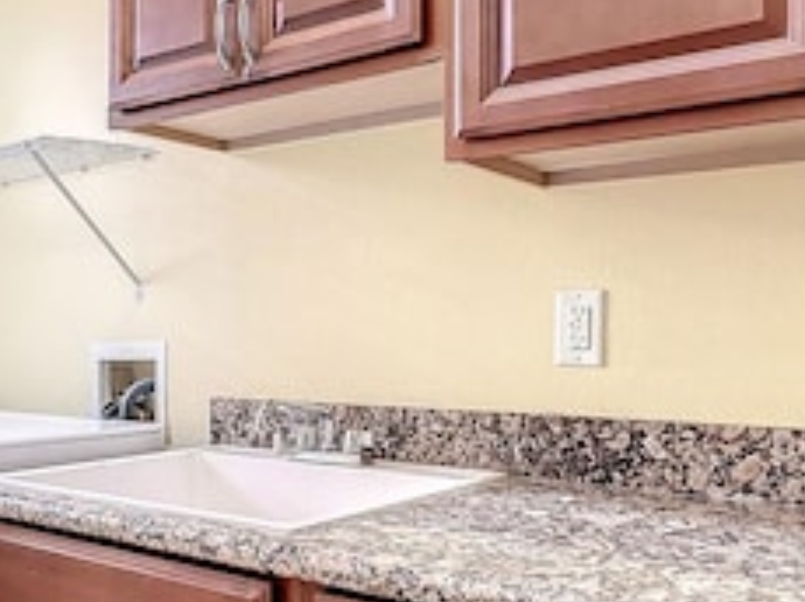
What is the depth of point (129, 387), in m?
2.180
